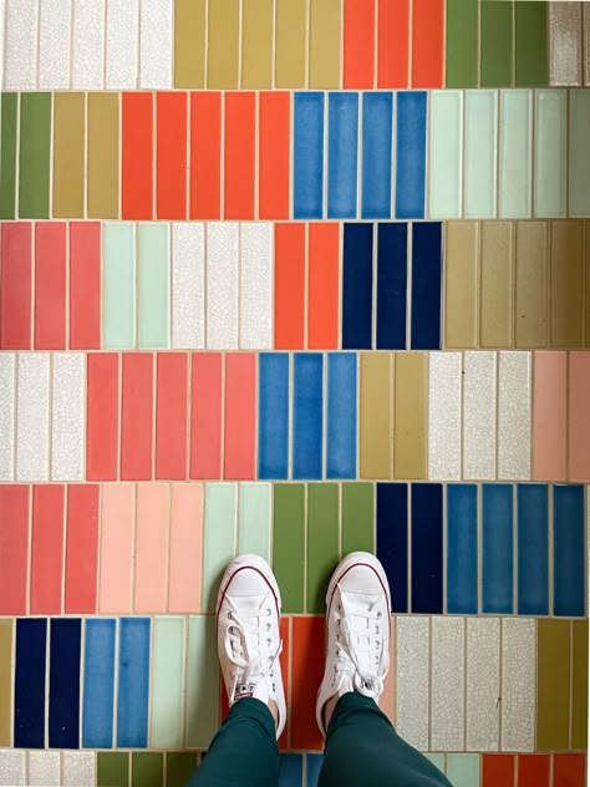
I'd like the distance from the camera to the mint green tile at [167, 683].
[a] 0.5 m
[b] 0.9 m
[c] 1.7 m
c
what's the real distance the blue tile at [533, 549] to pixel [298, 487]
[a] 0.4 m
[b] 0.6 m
a
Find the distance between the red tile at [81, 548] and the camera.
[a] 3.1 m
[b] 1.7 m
b
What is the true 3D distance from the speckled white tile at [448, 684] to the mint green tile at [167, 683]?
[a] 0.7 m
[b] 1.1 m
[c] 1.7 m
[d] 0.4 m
d
